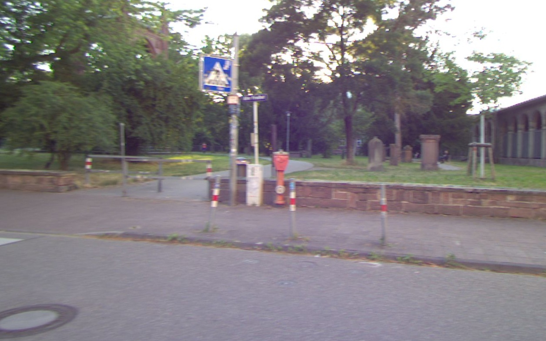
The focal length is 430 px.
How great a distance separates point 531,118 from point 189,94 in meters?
30.8

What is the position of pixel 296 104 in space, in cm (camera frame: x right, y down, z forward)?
(305, -806, 5377)

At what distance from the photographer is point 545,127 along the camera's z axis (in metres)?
33.9

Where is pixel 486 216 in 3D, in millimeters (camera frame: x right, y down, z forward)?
(4367, 911, 8457)

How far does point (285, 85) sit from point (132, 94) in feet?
28.8

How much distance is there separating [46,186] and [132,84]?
11.4 metres

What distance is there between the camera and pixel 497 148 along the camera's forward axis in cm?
4632

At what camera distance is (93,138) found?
14131 millimetres

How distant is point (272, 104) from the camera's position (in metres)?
53.7

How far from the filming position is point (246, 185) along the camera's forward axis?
1018cm

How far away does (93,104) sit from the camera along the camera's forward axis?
1522 cm

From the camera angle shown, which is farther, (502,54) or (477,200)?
(502,54)

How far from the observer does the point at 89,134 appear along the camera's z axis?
14.0 m

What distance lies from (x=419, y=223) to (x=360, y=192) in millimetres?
1932

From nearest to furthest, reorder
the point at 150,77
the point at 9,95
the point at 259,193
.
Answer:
the point at 259,193, the point at 9,95, the point at 150,77

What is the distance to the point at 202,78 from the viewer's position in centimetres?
965

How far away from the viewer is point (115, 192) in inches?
463

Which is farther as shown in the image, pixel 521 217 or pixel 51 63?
pixel 51 63

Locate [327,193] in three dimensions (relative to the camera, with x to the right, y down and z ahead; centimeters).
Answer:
(128, 52, 987)

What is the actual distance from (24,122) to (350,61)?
54.1 ft

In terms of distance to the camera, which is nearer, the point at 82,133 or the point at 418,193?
the point at 418,193

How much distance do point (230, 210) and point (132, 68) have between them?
16.1 metres

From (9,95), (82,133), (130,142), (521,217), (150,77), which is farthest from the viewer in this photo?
(130,142)
